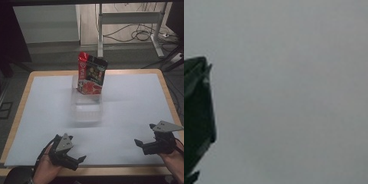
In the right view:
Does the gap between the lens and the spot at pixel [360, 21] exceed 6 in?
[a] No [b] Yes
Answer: [b]
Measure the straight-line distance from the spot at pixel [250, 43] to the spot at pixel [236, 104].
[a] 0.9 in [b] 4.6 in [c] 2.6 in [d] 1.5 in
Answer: [d]
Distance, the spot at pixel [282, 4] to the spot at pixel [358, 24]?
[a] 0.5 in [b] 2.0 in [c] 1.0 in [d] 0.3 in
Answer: [b]
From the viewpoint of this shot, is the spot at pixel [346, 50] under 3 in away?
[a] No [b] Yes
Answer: [a]
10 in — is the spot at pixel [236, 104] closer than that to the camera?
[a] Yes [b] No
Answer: [a]
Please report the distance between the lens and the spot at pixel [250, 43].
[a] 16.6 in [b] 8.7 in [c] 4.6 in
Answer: [b]
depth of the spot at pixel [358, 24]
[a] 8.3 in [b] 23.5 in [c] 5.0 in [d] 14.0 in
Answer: [a]
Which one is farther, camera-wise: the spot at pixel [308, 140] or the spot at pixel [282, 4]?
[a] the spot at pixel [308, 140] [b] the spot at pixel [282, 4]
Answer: [b]
